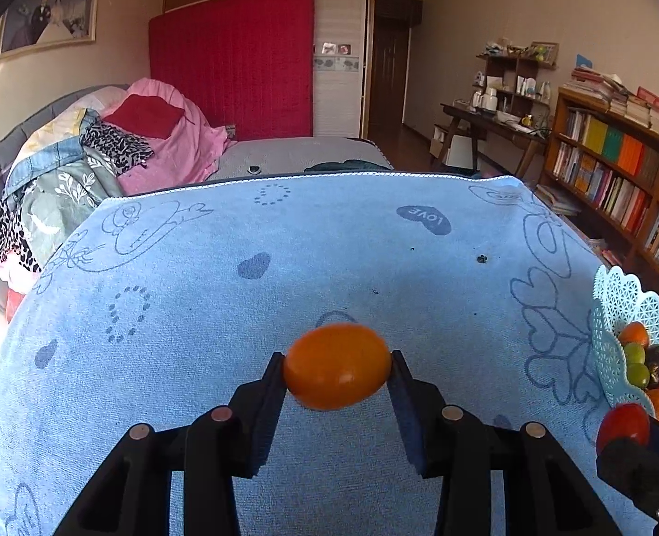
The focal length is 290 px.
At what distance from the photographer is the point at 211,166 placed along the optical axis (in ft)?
4.963

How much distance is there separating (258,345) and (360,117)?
3.372m

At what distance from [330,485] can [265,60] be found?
10.193ft

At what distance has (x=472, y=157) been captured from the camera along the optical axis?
2.473 meters

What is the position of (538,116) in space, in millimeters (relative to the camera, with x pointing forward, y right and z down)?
(1503, 1538, -1167)

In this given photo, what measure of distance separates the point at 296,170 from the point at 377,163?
0.494m

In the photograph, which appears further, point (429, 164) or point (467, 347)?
point (429, 164)

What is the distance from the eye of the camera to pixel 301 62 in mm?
2300

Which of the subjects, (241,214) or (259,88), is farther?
(259,88)

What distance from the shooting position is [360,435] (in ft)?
0.486

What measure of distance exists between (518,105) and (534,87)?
0.234m

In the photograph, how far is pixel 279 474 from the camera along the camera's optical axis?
0.128 metres

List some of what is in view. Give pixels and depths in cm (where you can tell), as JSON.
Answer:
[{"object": "bookshelf", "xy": [628, 174]}, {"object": "blue towel", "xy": [292, 267], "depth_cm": 26.3}, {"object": "desk", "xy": [493, 117], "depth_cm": 157.1}, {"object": "orange oval tomato", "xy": [337, 373], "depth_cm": 9.8}]

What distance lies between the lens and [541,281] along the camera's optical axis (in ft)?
0.830

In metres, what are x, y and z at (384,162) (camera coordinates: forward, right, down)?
(1.633, 0.326, -0.642)

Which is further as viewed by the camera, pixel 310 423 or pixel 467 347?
pixel 467 347

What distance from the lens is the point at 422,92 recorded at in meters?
3.780

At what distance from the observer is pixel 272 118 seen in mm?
2601
